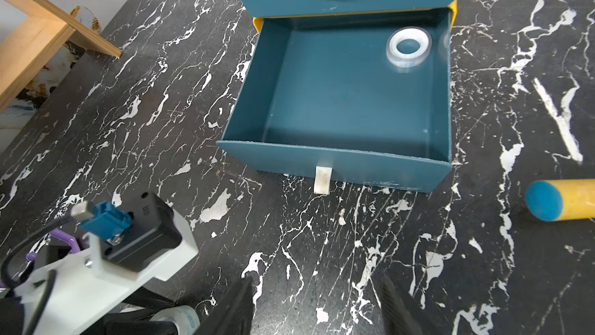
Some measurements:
What move do the gripper fingers need, in their own frame, to reach the open bottom drawer at pixel (354, 163)? [centimeters] Round it. Reply in plain English. -> 3 centimetres right, 1 centimetre up and 9 centimetres forward to reach the open bottom drawer at pixel (354, 163).
